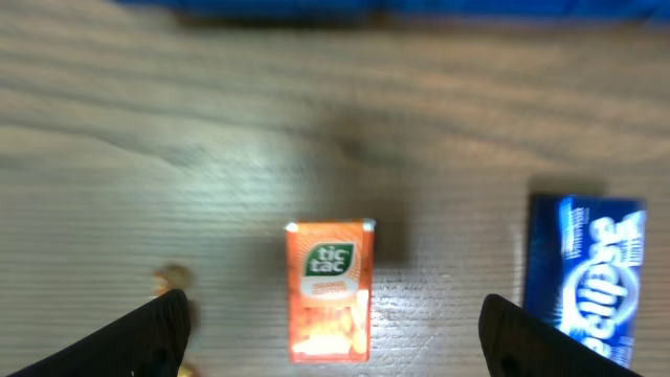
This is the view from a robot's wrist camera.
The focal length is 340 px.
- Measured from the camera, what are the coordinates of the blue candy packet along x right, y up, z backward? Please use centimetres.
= (11.2, -1.7, -14.4)
